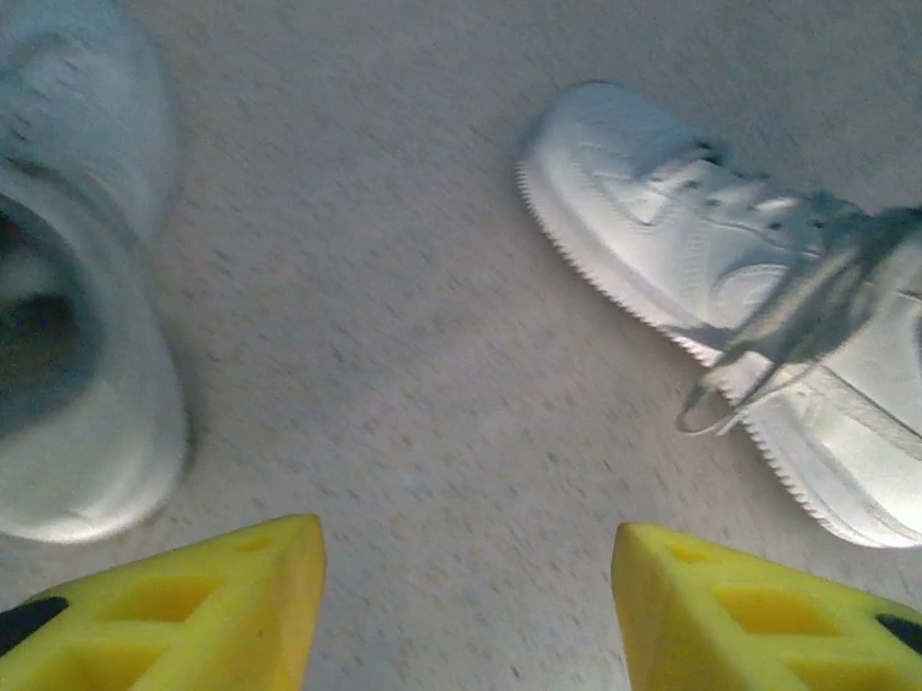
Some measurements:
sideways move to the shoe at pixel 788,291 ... 12.7 cm right
